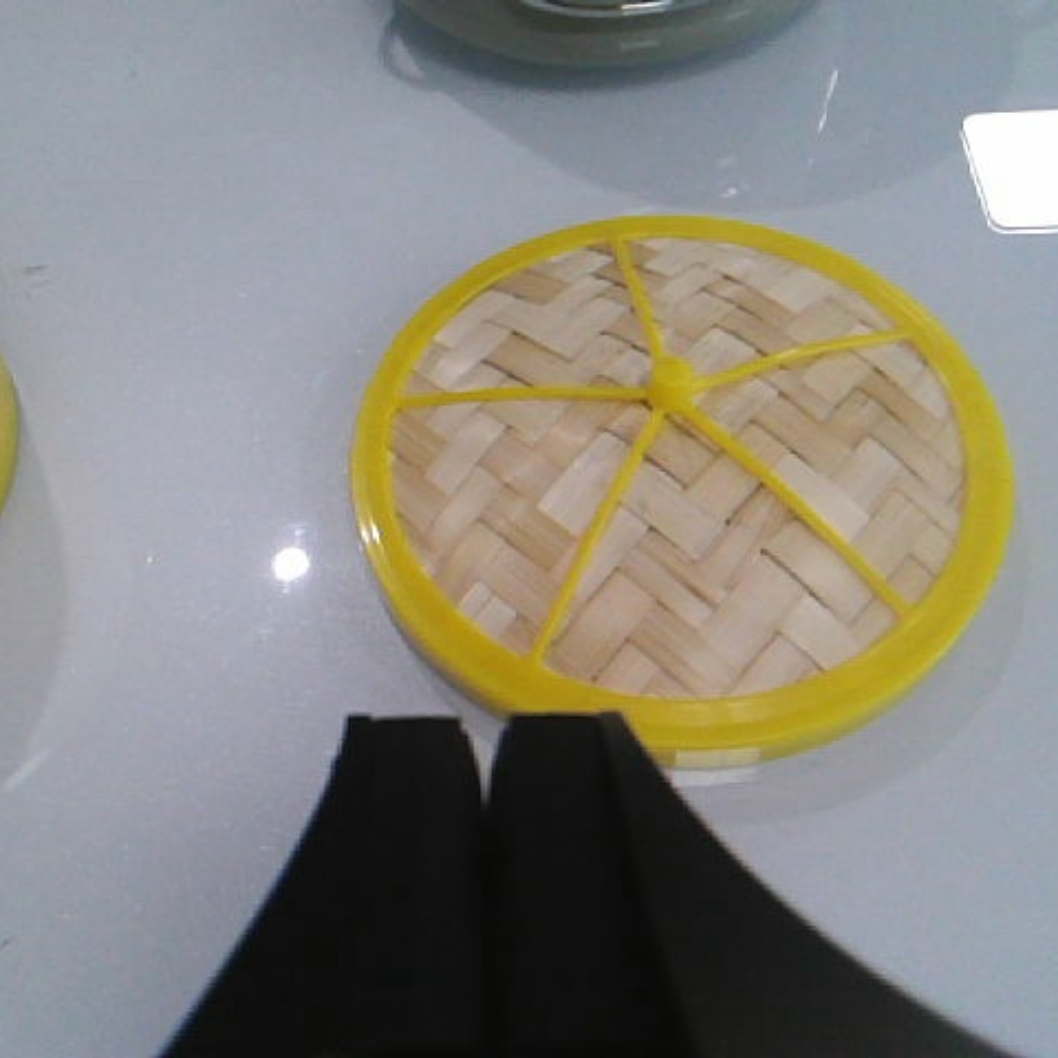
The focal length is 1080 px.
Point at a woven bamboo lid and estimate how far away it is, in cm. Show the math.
Position in the image: (684, 472)
Opposite edges: (372, 392), (993, 576)
Size in pixels = sqrt((993 - 372)^2 + (576 - 392)^2) = 648 px
Physical size ≈ 21.2 cm
Depth = focal length * physical size / size in pixels = 1080 * 21.2 / 648 = 35.3 cm
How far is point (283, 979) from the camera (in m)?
0.076
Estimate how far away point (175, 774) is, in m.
0.339
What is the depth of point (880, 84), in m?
0.490
